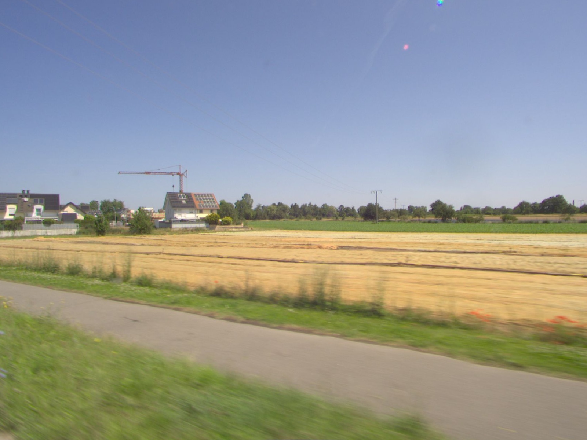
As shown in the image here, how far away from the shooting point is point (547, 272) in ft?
47.1

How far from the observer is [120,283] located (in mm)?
11877

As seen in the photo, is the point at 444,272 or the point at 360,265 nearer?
the point at 444,272

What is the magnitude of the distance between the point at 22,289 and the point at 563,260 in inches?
951

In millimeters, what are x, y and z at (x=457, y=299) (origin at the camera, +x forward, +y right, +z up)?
(9404, 4320, -2021)

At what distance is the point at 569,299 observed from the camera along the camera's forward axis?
372 inches

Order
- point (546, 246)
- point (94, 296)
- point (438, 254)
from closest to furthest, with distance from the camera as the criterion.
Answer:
point (94, 296)
point (438, 254)
point (546, 246)

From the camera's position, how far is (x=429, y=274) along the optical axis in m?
14.2

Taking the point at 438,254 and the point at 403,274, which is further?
the point at 438,254

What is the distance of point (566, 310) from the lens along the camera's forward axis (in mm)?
8587

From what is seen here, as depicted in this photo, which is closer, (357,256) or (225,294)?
(225,294)

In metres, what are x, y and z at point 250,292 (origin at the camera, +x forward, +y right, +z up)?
(9.27, -1.10, -1.81)

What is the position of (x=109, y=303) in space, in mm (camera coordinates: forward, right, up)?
(9049, -4598, -2009)

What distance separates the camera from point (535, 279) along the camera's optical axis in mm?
12797

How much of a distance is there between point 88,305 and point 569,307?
38.5ft

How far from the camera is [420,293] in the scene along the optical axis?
10.5m

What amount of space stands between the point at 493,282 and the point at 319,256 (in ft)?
38.7

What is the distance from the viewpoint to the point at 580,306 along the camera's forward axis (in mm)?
8719

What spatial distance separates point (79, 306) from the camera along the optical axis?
8776 mm

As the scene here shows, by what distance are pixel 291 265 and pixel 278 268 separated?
1386 millimetres

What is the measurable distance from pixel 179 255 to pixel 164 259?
2.68 m

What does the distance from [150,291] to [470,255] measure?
19345 mm

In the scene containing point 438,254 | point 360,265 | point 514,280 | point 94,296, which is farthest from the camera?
point 438,254
